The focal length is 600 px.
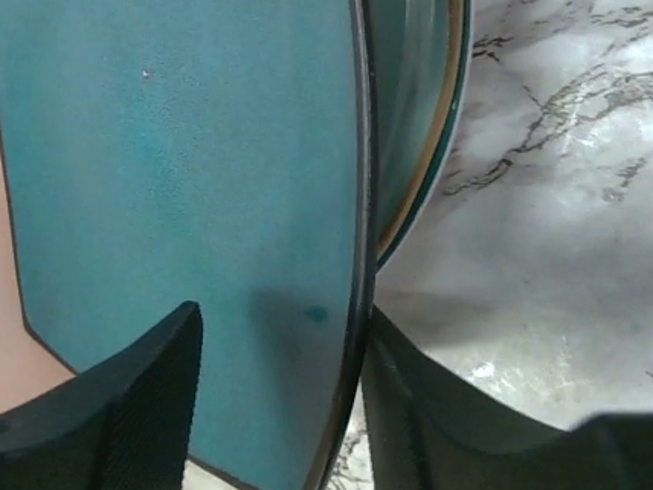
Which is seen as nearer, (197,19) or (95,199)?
(197,19)

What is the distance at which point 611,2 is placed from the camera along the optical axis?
0.469ft

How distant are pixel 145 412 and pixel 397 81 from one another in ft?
0.28

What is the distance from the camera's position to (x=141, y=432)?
0.09 m

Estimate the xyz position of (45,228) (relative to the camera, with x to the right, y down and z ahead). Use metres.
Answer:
(-0.107, -0.006, 0.222)

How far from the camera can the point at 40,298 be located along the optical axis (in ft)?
0.77

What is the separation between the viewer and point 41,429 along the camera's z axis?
0.239 ft

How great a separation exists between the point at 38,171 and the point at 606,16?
19.0 centimetres

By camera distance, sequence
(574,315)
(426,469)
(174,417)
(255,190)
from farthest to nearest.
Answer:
(574,315)
(255,190)
(174,417)
(426,469)

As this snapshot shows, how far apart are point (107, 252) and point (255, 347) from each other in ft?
0.24

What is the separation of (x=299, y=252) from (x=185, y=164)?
46mm

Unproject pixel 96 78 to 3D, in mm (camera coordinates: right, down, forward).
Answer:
(-70, -51, 179)

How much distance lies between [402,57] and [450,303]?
0.259ft

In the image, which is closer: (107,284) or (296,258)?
(296,258)

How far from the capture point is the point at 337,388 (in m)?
0.14

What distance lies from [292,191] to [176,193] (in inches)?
1.87

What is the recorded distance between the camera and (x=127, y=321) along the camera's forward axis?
7.73 inches

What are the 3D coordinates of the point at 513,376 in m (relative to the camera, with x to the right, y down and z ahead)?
(0.053, 0.038, 0.173)

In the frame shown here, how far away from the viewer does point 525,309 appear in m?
0.17

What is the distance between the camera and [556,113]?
0.15 meters

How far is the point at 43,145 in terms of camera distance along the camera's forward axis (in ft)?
0.69

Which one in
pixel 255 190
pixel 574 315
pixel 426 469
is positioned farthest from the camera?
pixel 574 315

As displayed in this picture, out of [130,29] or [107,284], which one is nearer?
[130,29]
